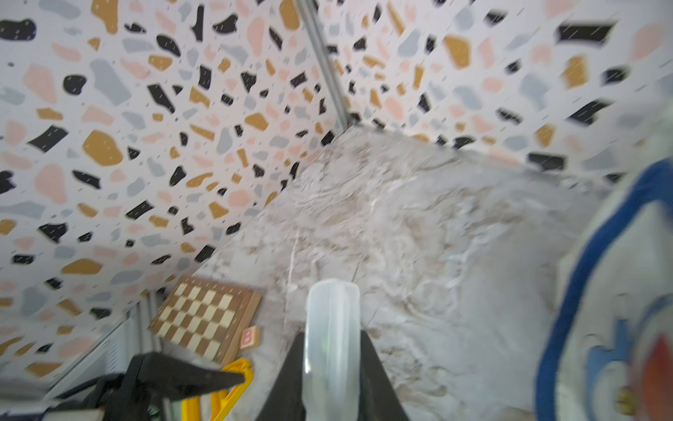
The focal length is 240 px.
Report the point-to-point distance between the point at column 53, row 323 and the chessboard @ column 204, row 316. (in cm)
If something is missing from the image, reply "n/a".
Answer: 37.5 centimeters
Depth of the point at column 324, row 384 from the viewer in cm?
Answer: 8.1 centimeters
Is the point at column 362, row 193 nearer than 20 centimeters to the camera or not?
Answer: nope
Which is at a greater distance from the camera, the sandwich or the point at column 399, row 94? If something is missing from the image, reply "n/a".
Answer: n/a
